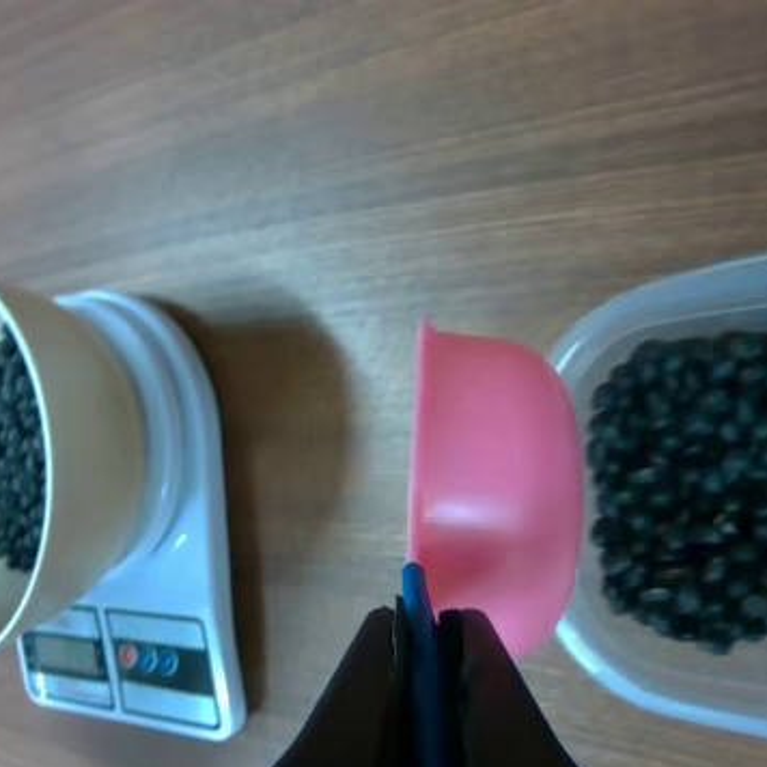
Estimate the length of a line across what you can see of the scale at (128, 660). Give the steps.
True size ≈ 20.4 cm
Edge pixels: (126, 722), (172, 321)
Apparent size = sqrt((172 - 126)^2 + (722 - 321)^2) = 404 px
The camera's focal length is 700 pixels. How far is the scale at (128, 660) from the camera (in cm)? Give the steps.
Distance from the camera = focal length * true size / apparent size = 700 * 20.4 / 404 = 35.3 cm
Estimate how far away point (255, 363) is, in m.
0.33
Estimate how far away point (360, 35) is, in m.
0.30
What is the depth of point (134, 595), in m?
0.34
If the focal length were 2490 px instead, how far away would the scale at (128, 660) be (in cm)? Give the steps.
Distance from the camera = focal length * true size / apparent size = 2490 * 20.4 / 404 = 125.7 cm
